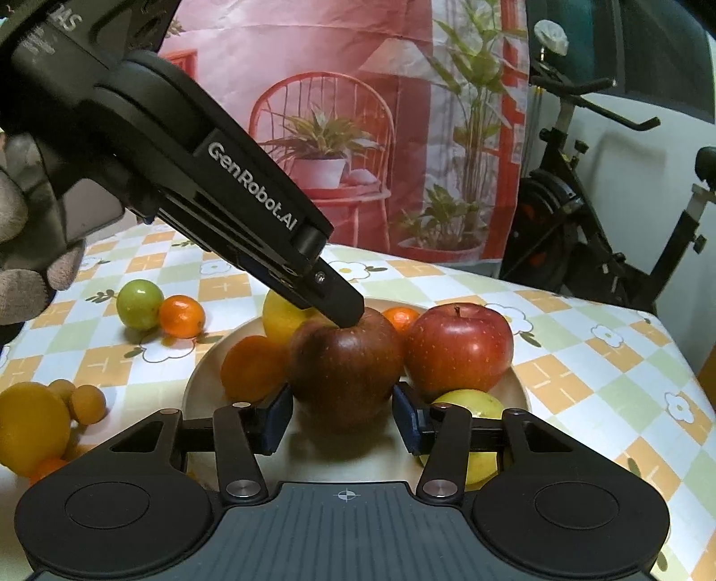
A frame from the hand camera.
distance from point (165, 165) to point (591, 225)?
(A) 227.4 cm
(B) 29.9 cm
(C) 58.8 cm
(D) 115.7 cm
D
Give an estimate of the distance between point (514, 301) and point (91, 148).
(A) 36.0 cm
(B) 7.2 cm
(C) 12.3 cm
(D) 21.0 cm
A
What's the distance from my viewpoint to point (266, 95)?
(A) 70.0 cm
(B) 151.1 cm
A
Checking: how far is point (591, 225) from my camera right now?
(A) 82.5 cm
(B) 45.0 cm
A
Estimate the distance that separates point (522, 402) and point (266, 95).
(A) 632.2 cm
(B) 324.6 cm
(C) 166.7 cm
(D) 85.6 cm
D
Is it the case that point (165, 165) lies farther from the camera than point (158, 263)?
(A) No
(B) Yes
A
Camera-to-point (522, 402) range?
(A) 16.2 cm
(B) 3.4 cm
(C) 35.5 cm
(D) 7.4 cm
A
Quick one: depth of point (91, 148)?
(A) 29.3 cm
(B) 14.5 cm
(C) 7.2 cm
C
